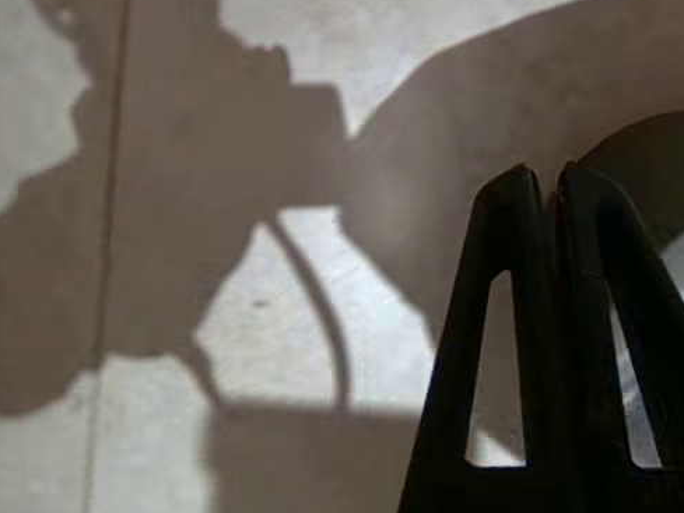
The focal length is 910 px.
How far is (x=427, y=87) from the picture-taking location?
476 millimetres

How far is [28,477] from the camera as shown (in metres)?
0.486

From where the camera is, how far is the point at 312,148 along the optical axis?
18.77 inches

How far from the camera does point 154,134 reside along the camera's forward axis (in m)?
0.471

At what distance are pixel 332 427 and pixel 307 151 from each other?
0.483 ft

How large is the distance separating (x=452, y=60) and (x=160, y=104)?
151 millimetres

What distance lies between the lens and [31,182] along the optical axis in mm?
469

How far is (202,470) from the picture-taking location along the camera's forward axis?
1.612 ft

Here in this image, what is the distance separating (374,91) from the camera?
47.4 cm

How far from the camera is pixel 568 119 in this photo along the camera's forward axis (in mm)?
482

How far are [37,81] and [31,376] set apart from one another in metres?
0.147

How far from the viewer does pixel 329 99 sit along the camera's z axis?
1.554 ft

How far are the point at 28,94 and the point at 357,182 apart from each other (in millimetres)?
165

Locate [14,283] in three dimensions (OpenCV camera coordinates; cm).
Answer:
(-16.0, 1.2, 47.4)

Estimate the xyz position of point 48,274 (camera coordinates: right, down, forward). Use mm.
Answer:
(-144, 8, 475)

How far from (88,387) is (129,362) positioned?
0.92 inches

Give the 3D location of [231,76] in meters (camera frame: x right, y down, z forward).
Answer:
(-0.055, -0.092, 0.470)

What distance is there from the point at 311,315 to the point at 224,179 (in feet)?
0.273
